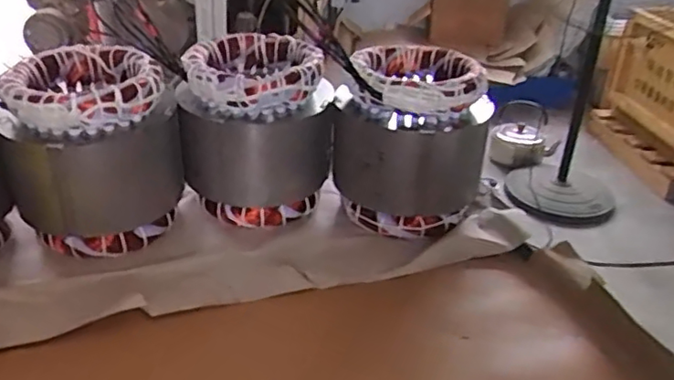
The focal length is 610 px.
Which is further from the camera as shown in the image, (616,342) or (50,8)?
(50,8)

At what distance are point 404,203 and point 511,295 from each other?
128 mm

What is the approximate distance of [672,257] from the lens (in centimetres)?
227.1

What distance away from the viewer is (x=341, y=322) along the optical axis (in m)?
0.497

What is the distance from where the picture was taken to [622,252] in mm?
2326

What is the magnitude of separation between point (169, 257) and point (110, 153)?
11.1cm

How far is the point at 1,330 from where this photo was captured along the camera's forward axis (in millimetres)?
466

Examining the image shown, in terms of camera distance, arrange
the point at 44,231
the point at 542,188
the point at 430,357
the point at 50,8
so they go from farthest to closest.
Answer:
1. the point at 542,188
2. the point at 50,8
3. the point at 44,231
4. the point at 430,357

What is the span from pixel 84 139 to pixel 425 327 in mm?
322

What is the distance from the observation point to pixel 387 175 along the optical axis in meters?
0.561

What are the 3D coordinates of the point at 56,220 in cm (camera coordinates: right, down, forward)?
(-24.4, 2.7, 52.8)

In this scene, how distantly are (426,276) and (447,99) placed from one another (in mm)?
161

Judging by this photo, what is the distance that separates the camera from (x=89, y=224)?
0.530 metres

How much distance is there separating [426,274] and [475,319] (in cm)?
6.5

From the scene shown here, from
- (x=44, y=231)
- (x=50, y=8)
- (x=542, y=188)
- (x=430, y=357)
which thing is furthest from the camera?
(x=542, y=188)

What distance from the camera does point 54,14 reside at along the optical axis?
87.91 inches

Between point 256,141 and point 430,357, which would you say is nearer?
point 430,357

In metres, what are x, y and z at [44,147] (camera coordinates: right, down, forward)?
(-0.237, -0.034, 0.492)

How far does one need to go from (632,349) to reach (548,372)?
0.066 m

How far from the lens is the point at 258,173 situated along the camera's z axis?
580mm

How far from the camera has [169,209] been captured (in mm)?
580

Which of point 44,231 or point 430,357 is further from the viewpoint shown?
point 44,231

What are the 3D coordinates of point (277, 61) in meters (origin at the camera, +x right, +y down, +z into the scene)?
(-0.062, -0.133, 0.629)
